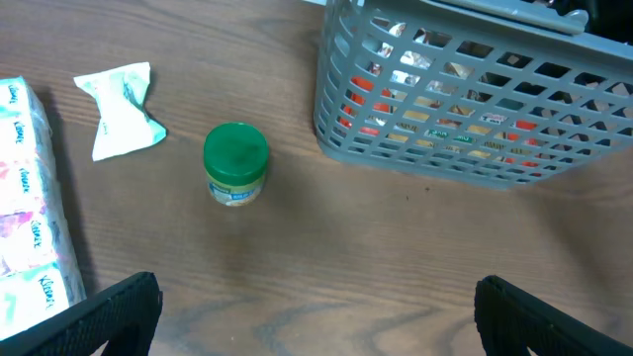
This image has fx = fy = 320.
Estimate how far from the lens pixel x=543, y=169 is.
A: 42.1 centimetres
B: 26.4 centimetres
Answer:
A: 42.1 centimetres
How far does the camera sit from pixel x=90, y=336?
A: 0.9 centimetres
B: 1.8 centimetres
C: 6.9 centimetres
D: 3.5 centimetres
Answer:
C: 6.9 centimetres
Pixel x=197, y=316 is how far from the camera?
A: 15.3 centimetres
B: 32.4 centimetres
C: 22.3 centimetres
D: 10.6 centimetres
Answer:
B: 32.4 centimetres
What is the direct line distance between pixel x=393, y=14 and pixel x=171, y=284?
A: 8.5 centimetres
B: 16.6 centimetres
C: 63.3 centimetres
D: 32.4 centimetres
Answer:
D: 32.4 centimetres
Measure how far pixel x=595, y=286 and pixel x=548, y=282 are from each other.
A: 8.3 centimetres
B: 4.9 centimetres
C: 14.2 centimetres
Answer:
A: 8.3 centimetres
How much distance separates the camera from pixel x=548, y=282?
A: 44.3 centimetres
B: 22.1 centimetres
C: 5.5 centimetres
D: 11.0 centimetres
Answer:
A: 44.3 centimetres
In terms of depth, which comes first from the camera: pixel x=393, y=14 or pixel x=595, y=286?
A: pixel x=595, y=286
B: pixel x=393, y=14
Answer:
B: pixel x=393, y=14
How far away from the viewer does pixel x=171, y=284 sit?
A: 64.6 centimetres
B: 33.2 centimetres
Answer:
B: 33.2 centimetres
